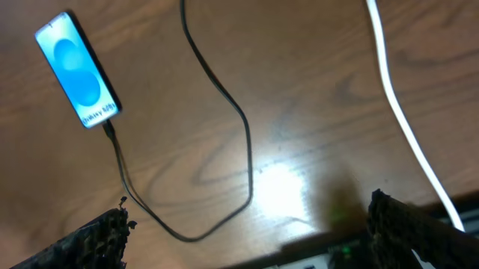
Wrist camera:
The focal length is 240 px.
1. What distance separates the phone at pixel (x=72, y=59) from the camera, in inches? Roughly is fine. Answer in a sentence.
The z-distance from the camera to the phone at pixel (x=72, y=59) is 14 in.
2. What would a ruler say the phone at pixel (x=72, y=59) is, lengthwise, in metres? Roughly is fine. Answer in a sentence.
A ruler laid along the phone at pixel (x=72, y=59) would read about 0.16 m.
